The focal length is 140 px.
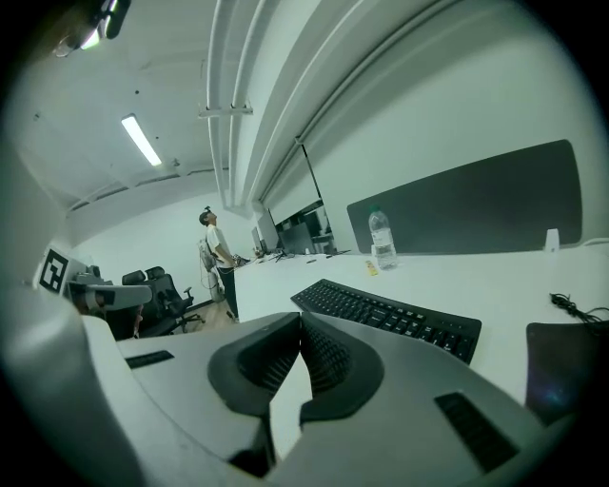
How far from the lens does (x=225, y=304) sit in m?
2.750

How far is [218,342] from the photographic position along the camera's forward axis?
5.4 centimetres

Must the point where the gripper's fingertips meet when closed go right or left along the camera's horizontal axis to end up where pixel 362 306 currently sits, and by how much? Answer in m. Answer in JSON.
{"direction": "right", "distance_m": 0.132}

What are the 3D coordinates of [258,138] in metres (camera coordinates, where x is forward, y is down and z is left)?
(1.311, -1.115, 0.497)

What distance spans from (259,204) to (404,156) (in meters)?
2.822

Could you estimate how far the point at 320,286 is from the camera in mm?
458

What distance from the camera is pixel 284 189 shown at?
1.832 meters

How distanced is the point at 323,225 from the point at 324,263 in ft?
2.193

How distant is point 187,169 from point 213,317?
151.84 inches

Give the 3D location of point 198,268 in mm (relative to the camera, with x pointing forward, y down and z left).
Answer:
(3052, 670, 2628)

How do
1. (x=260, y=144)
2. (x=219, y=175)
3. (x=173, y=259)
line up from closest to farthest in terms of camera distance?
(x=260, y=144) < (x=219, y=175) < (x=173, y=259)

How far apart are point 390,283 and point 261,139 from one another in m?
1.731

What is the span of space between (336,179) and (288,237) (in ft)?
2.184

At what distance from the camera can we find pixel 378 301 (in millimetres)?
276

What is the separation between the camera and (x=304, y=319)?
9.8cm

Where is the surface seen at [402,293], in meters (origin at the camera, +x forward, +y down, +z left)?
(0.294, 0.124, -0.233)

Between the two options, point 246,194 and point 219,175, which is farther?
point 246,194

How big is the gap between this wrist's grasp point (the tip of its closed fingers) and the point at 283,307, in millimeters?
370

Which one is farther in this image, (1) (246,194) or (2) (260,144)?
(1) (246,194)

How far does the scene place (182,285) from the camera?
2.797m

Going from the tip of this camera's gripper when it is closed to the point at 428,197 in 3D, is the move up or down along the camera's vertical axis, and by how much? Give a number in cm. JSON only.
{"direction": "up", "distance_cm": 18.8}

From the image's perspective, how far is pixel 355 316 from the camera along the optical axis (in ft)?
0.862

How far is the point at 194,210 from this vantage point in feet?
10.538

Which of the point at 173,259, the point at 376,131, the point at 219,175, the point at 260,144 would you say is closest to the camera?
the point at 376,131

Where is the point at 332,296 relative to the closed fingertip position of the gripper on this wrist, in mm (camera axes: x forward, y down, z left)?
(269, 97, -84)

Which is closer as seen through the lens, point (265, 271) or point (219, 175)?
point (265, 271)

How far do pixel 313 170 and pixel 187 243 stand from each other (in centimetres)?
357.9
